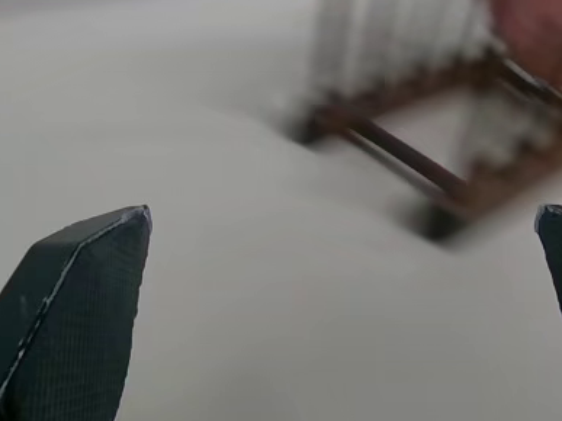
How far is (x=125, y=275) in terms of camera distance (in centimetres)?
9.1

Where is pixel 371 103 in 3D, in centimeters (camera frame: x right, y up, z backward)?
(5.3, 6.3, -33.5)

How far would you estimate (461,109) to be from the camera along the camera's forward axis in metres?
0.371

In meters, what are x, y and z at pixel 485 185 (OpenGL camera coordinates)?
(0.097, 0.012, -0.271)

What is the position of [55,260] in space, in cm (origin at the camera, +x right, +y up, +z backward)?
(-2.8, -0.6, -7.3)

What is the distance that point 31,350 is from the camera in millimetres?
63

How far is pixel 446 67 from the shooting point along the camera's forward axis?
0.381 meters

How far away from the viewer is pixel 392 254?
0.254 meters

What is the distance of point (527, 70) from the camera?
15.34 inches

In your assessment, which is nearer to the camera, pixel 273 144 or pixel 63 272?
pixel 63 272

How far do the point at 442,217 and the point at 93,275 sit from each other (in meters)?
0.209

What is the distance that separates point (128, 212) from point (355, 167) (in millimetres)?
222

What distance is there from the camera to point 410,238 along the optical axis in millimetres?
264

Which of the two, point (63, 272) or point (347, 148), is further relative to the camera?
point (347, 148)

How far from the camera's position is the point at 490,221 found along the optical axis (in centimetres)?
27.9

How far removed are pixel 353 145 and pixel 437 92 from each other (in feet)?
0.267

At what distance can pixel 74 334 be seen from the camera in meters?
0.071

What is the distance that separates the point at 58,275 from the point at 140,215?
2.9 centimetres

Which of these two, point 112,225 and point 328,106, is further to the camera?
point 328,106
